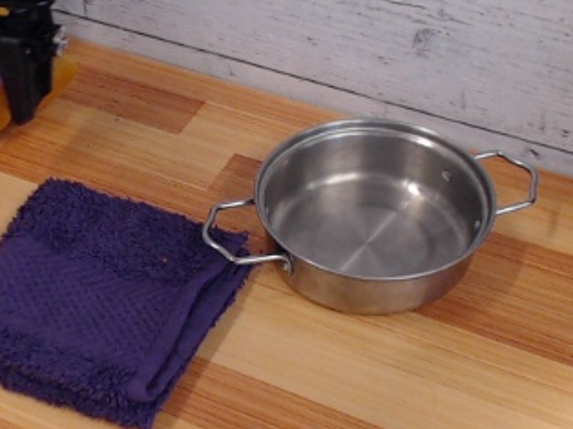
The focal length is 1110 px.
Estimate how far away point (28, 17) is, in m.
0.474
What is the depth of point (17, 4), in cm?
46.3
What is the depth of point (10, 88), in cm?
49.4
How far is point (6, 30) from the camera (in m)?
0.475
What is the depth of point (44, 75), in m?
0.514
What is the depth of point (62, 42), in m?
0.486
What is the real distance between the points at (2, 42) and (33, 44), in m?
0.014
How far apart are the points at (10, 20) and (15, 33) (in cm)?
0.6
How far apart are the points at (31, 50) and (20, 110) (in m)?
0.033
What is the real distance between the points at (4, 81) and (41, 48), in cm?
2.4
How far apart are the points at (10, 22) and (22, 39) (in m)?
0.010
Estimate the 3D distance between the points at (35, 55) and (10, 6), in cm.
2.8
